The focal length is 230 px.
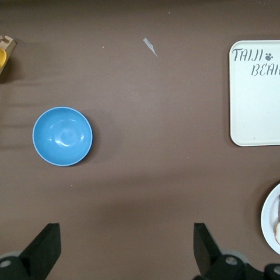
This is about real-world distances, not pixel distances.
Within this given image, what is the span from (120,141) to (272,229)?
0.447 meters

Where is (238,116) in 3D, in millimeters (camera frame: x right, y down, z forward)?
(251, -58, 571)

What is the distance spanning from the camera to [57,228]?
0.147m

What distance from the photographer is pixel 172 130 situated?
0.568m

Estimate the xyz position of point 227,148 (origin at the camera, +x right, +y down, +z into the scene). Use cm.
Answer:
(22.4, 2.3, 57.4)

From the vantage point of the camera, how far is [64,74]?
0.554 m

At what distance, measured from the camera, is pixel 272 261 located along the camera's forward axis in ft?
1.930

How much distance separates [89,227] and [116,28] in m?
0.500

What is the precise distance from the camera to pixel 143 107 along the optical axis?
564 millimetres

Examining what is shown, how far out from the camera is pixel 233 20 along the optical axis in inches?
22.16

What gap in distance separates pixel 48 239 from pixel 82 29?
54.0 cm

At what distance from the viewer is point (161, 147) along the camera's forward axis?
0.569m

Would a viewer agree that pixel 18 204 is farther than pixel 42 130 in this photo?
Yes

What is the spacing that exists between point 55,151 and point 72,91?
6.05 inches

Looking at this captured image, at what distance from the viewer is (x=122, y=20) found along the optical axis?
0.554 metres
